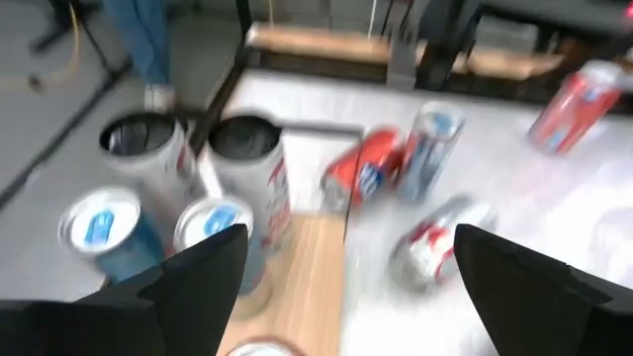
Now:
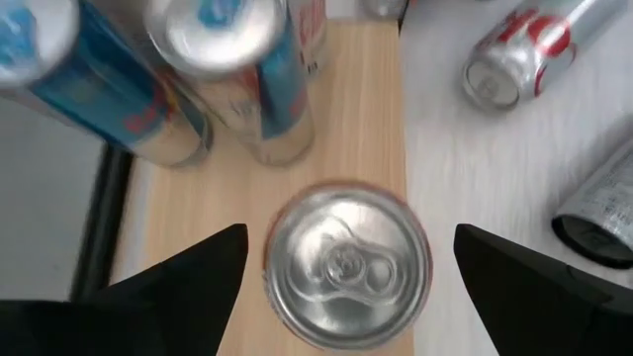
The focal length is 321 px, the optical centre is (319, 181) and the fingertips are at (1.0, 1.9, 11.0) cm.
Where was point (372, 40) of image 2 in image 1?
[325, 231]
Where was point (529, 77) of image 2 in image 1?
[431, 271]
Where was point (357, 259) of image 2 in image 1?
out of view
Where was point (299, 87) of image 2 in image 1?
[260, 264]
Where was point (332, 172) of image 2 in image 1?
[280, 332]
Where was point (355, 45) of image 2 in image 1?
[312, 233]
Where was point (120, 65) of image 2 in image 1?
[149, 243]
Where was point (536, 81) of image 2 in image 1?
[436, 274]
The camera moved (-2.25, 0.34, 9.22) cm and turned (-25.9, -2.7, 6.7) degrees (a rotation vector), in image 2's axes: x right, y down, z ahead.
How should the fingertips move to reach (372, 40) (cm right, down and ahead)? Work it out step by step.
In image 1: (325, 231)
Lens distortion: small
Corrected for the turn = (325, 231) rotated by (25.9, 2.7, -6.7) degrees = (338, 81)
Parallax in y = 81 - 40 = 41 px
Pixels from centre = 81 - 181 = -100 px
Depth = (focal length * move down - pixels from centre * move ahead) / parallax = (321 * 0.34 - (-100) * 9.22) / 41 = (109.14 - (-922)) / 41 = 1031.14 / 41 = 25.1 cm
Right of the camera = (x - centre x) * depth / focal length = (372 - 319) * 25.1 / 321 = 4.1 cm
Down from the camera = (y - centre y) * depth / focal length = (40 - 181) * 25.1 / 321 = -11.0 cm
Offset = (right, down, depth) - fingertips = (4.1, -11.0, 25.1) - (1.0, 1.9, 11.0) = (3.1, -12.9, 14.1) cm
Between the fingers? no
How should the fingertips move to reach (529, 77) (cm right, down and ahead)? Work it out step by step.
In image 1: (431, 271)
Lens distortion: small
Corrected for the turn = (431, 271) rotated by (25.9, 2.7, -6.7) degrees = (448, 109)
Parallax in x = 448 - 529 = -81 px
Pixels from centre = 448 - 319 = 129 px
Depth = (focal length * move right - pixels from centre * move ahead) / parallax = (321 * (-2.25) - 129 * 9.22) / (-81) = (-722.25 - 1189.38) / (-81) = -1911.63 / (-81) = 23.6 cm
Right of the camera ~ 15.7 cm
Down from the camera ~ -7.7 cm
Offset = (right, down, depth) - fingertips = (15.7, -7.7, 23.6) - (1.0, 1.9, 11.0) = (14.7, -9.6, 12.6) cm
Between the fingers? no
